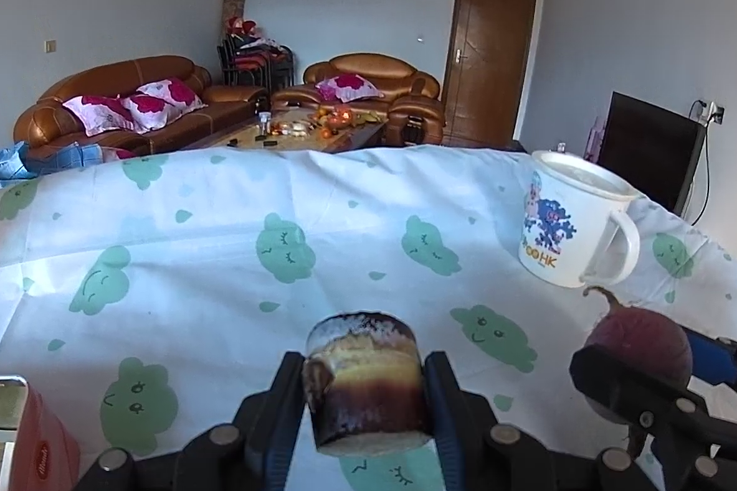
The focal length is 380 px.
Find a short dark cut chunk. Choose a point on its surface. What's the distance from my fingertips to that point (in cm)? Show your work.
Where the fingertips would meet: at (364, 365), depth ≈ 13.1 cm
Short dark cut chunk: at (367, 389), depth ≈ 9.7 cm
Ahead = object depth − fingertip depth = 9.7 − 13.1 = -3.4 cm
Right of the fingertips ≈ 0.1 cm
Down from the fingertips ≈ -0.2 cm
Total distance = √(ahead² + right² + down²) = √((-3.4)² + 0.1² + (-0.2)²) = 3.4 cm
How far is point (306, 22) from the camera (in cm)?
351.2
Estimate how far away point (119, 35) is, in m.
2.182
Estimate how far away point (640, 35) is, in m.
1.471
